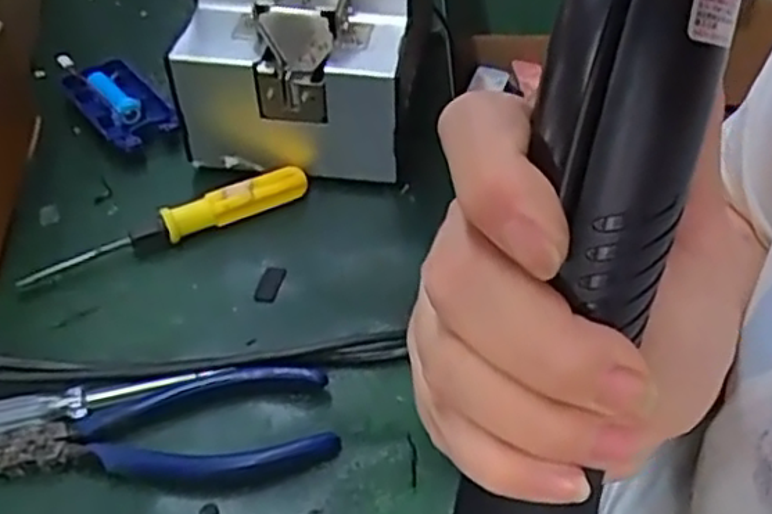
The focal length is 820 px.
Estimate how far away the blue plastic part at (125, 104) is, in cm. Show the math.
Edge pixels: (60, 54), (149, 140)
Actual size ~ 7.9 cm
Size in pixels = sqrt((149 - 60)**2 + (140 - 54)**2) = 124 px
Distance = focal length * actual size / size in pixels = 820 * 7.9 / 124 = 52.2 cm
